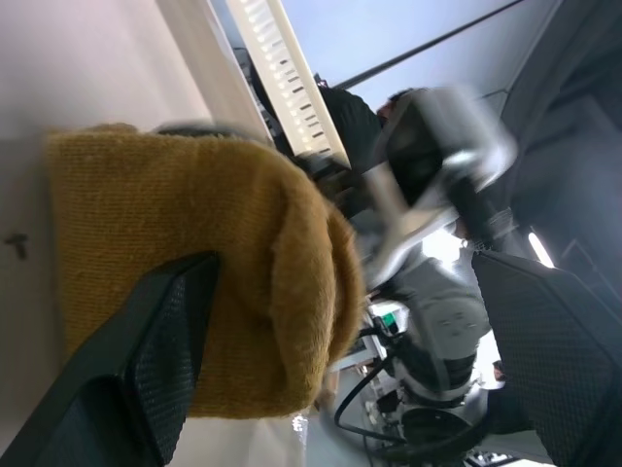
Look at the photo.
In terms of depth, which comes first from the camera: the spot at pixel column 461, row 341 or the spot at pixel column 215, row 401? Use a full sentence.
For the spot at pixel column 461, row 341 versus the spot at pixel column 215, row 401, closer to the camera is the spot at pixel column 215, row 401.
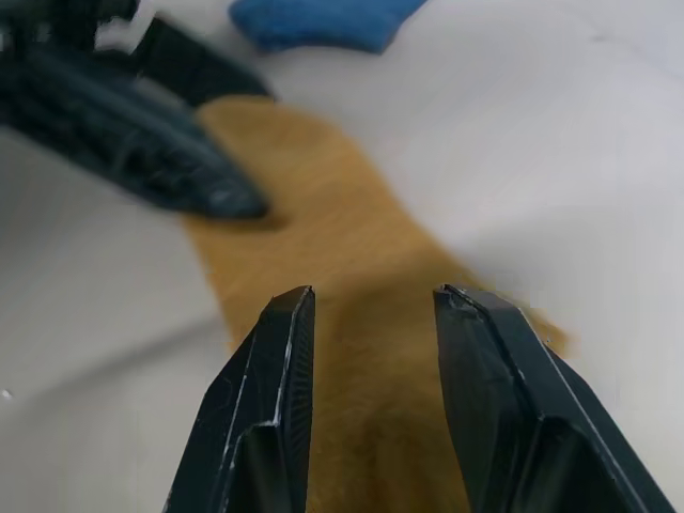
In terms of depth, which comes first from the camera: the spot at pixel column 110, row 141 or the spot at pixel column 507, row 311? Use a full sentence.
For the spot at pixel column 110, row 141 versus the spot at pixel column 507, row 311, closer to the camera is the spot at pixel column 507, row 311.
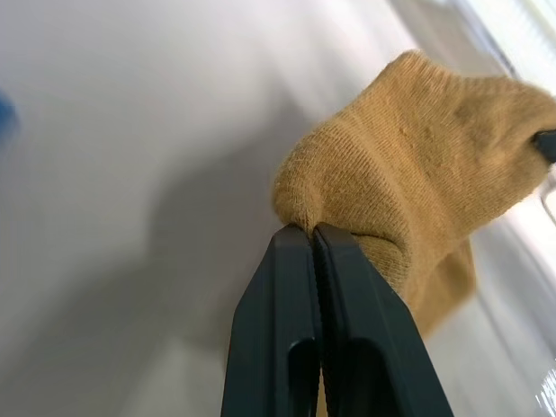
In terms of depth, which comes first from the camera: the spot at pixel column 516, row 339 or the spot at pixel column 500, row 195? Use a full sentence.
For the spot at pixel column 516, row 339 versus the spot at pixel column 500, row 195, closer to the camera is the spot at pixel column 500, row 195.
